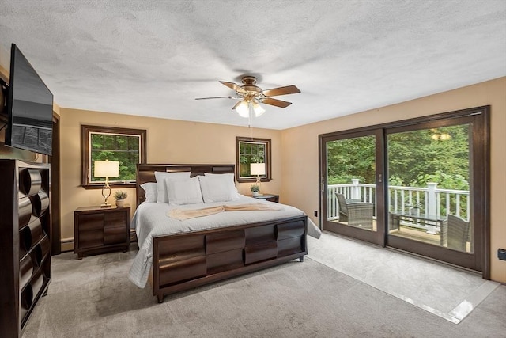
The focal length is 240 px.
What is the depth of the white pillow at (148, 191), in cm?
397.4
